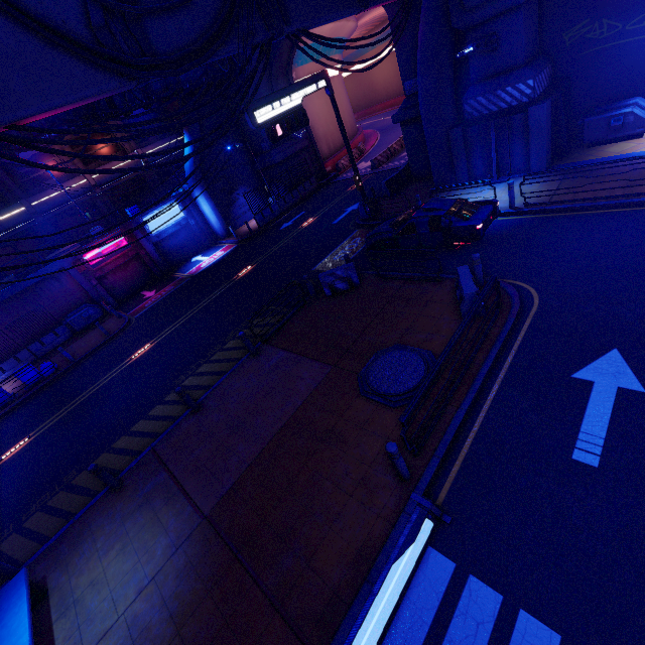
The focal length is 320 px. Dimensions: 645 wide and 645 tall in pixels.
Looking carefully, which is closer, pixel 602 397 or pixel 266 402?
pixel 602 397

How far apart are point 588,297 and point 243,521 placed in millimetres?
10005

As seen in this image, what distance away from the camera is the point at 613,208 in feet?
35.5

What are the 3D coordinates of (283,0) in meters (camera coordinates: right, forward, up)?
(-1.23, 10.20, 10.18)

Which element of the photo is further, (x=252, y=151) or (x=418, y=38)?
(x=252, y=151)

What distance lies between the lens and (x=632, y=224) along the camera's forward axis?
9.85 metres

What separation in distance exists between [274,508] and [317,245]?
14.7m

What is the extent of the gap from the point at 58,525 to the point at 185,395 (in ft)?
16.2

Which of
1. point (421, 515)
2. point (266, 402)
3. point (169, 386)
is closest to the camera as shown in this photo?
point (421, 515)

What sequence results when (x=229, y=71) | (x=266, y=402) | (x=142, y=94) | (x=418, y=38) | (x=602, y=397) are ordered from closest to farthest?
(x=602, y=397), (x=266, y=402), (x=418, y=38), (x=142, y=94), (x=229, y=71)

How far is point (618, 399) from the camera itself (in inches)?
243

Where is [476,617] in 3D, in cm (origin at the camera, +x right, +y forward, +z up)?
(222, 466, -426)

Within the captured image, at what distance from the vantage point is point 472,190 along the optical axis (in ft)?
52.3

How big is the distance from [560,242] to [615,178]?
13.7 feet

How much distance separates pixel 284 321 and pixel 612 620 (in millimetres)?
10887

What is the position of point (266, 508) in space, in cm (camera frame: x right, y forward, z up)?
(-122, 704, -406)

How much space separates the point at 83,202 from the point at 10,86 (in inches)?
1052

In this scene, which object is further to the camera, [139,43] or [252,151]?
[252,151]

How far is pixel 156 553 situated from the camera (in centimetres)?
722

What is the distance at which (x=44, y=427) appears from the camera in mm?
14453

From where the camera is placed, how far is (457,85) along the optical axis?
627 inches

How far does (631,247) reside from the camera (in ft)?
29.9

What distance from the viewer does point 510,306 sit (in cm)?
888
